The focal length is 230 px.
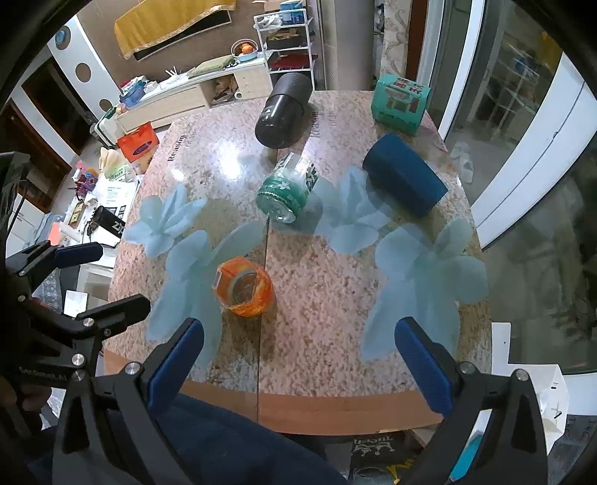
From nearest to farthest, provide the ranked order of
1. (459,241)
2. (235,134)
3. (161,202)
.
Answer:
(459,241) < (161,202) < (235,134)

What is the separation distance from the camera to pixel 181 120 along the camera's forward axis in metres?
0.485

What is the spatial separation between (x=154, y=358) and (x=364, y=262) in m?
0.262

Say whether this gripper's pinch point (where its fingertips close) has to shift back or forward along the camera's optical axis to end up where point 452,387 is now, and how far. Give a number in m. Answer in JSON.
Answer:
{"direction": "back", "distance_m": 0.074}

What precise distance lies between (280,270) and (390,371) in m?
0.191

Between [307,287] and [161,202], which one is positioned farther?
[161,202]

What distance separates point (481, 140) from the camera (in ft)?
4.002

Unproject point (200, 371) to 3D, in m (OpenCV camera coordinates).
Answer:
(-0.138, 0.163, 0.263)

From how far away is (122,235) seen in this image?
1.205ft

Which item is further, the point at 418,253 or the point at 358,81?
the point at 358,81

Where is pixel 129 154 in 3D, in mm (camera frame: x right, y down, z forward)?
(-715, -412, 694)

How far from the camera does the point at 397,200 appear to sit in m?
0.316

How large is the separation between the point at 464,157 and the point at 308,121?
1.424 meters

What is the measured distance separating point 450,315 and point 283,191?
26.9cm

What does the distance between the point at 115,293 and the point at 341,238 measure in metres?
0.418

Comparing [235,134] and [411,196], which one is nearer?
[411,196]

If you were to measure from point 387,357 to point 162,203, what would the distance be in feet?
1.483

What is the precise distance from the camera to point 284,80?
0.356 meters

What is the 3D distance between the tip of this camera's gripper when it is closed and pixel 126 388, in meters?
0.100

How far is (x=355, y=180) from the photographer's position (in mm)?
337

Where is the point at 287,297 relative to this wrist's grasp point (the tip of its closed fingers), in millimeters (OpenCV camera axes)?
(-18, 19, 157)

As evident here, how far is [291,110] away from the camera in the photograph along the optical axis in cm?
33.9

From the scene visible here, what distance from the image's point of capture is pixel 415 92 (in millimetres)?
277

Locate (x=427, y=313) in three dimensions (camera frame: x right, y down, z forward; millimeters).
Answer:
(162, 77, 254)

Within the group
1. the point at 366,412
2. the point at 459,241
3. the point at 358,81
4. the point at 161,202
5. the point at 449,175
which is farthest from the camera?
the point at 358,81

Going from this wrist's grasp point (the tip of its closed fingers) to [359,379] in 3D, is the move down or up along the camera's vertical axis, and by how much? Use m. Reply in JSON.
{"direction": "down", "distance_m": 0.114}

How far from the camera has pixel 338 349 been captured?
0.255 metres
